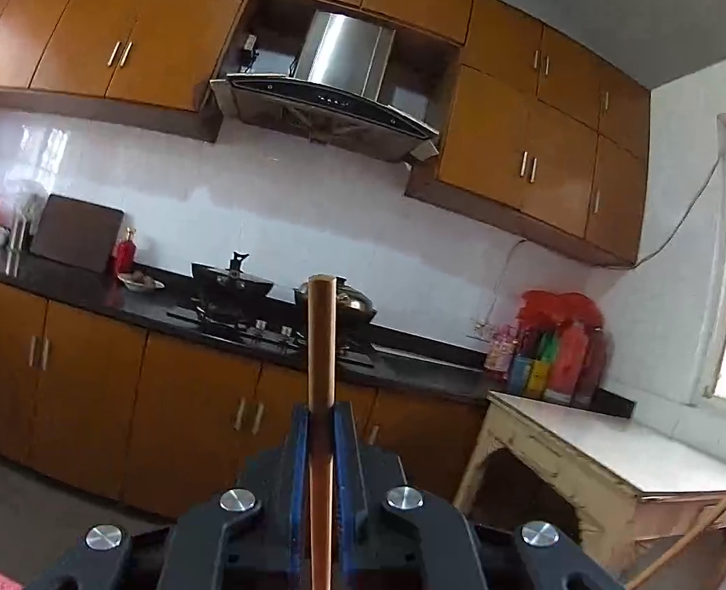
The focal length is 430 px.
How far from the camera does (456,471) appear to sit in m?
1.377

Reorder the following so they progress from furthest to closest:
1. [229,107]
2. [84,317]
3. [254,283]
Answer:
[229,107] > [254,283] > [84,317]

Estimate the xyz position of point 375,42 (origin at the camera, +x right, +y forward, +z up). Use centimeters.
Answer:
(6.7, 147.3, 96.9)

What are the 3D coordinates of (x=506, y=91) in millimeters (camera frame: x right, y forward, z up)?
(580, 1523, 798)

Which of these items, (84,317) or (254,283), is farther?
(254,283)

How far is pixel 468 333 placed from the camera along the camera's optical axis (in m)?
1.923

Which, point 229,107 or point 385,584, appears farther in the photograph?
point 229,107

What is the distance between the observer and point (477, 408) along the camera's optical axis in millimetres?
1371

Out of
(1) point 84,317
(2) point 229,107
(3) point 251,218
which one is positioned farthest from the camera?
(3) point 251,218

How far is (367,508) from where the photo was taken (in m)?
0.077

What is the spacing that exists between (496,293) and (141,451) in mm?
1595

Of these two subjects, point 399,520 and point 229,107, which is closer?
point 399,520

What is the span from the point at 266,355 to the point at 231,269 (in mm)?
390

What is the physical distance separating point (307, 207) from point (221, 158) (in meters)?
0.418

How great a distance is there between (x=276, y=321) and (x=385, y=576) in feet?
4.780

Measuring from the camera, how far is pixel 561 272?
2010mm

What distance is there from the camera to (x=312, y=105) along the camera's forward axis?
4.424 feet

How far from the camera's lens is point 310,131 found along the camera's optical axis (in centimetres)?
162.8

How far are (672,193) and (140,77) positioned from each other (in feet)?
7.194

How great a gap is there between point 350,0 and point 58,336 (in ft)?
5.163

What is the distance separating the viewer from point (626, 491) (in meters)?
0.661

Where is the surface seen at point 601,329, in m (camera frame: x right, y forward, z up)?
(1.100, 1.775, -0.151)

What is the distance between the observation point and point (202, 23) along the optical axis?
4.229 feet
